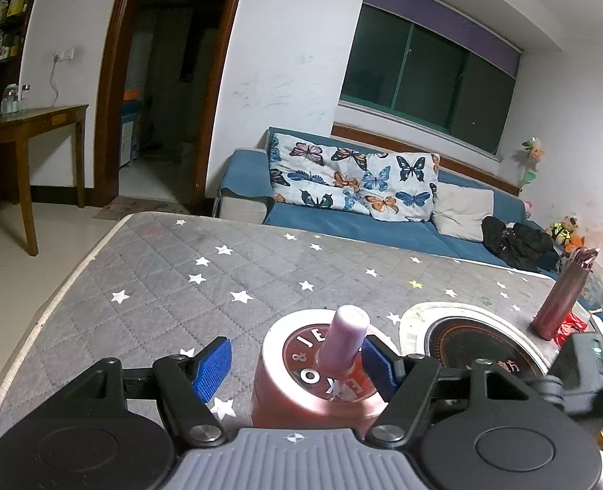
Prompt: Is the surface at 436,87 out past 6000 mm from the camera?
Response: no

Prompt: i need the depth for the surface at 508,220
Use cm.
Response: 207.9

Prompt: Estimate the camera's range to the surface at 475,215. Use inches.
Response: 78.4

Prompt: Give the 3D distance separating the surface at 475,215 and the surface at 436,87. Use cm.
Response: 135.5

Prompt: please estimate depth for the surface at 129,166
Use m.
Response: 2.920

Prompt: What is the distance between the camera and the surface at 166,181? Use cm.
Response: 265.3

